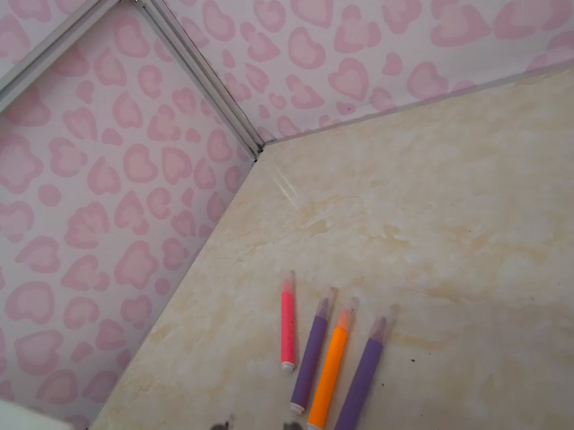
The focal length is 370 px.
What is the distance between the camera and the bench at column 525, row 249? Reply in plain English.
The bench at column 525, row 249 has a depth from the camera of 350 millimetres.

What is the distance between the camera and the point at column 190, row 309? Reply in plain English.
The point at column 190, row 309 has a depth from the camera of 586 millimetres.

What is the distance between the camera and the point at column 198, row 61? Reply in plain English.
The point at column 198, row 61 has a depth from the camera of 768 millimetres.

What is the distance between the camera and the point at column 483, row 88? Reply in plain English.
The point at column 483, row 88 has a depth from the camera of 544 millimetres.

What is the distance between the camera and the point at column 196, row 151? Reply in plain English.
The point at column 196, row 151 has a depth from the camera of 791 millimetres.

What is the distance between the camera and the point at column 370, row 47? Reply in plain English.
The point at column 370, row 47 has a depth from the camera of 599 millimetres.

